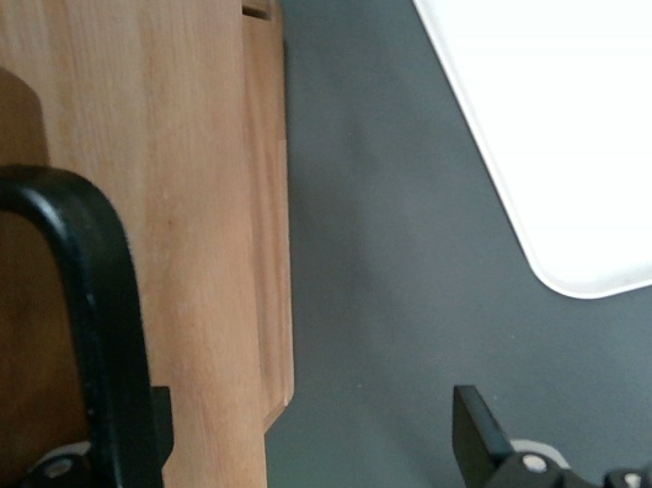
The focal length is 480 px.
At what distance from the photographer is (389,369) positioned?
40.3cm

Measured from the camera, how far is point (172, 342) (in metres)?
0.169

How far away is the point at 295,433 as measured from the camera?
0.470 m

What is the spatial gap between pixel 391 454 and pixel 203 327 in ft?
1.008

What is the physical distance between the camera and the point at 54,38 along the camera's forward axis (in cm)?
12.1

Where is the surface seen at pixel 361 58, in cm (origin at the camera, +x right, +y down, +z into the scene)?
(2.5, -13.3, 33.6)

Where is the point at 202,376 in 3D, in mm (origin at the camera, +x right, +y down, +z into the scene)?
(-48, 51, 186)

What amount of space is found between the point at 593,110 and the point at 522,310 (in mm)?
144

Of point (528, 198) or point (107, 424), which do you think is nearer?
point (107, 424)

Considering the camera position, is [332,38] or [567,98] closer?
[567,98]

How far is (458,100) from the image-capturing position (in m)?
0.316

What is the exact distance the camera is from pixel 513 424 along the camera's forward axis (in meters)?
0.369

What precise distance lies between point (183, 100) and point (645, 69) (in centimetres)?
26.2

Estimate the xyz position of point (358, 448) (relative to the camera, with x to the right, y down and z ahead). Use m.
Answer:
(0.030, 0.189, 0.441)

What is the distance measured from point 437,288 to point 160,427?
26.6 cm

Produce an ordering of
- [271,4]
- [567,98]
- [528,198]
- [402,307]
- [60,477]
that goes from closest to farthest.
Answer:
[60,477], [567,98], [528,198], [271,4], [402,307]

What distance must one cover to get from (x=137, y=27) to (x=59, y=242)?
0.287 ft

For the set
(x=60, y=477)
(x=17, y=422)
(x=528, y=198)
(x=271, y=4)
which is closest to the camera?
(x=60, y=477)

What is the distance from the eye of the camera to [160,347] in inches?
6.43

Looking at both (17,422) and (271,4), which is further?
(271,4)

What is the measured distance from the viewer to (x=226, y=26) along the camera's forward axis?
0.608 feet

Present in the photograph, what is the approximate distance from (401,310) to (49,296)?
29.0 centimetres

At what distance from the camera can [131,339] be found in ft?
0.326
